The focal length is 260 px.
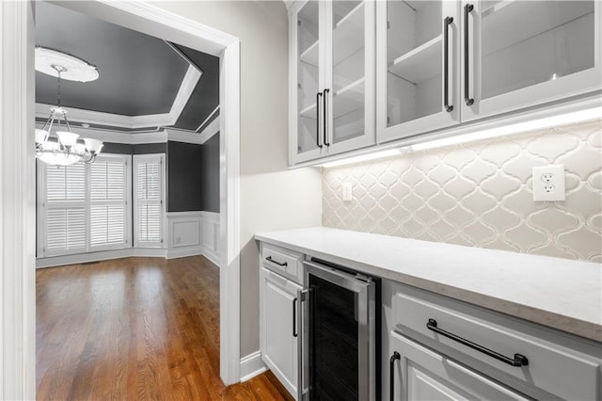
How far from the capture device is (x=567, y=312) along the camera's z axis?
548 mm

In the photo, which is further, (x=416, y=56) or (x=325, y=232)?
(x=325, y=232)

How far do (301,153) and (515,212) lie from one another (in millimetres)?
1173

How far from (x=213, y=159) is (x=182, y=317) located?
127 inches

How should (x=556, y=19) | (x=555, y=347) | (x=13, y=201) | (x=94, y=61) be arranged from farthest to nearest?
1. (x=94, y=61)
2. (x=13, y=201)
3. (x=556, y=19)
4. (x=555, y=347)

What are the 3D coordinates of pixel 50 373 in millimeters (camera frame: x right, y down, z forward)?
(-1662, 1145, 1746)

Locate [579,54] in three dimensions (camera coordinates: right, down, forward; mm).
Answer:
(777, -407, 733)

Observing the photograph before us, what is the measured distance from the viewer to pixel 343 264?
3.49 feet

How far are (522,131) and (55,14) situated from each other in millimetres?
3420

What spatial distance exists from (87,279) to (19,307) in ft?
12.2

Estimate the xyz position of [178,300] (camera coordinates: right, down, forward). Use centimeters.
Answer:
(-143, 117, 307)

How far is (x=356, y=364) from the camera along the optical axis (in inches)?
40.3

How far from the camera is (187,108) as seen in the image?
4.25 metres

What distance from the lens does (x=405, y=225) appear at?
1.49 meters

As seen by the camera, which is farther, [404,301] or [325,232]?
[325,232]

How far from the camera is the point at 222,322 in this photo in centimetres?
170

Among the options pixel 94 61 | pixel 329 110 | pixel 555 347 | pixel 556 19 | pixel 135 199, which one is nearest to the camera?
pixel 555 347

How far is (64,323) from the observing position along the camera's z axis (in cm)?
250

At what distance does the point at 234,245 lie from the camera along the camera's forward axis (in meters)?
1.67

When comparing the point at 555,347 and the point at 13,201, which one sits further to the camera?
the point at 13,201

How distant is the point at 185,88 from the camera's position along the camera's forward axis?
144 inches

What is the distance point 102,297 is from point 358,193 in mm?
3335

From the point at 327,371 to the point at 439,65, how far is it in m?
1.37
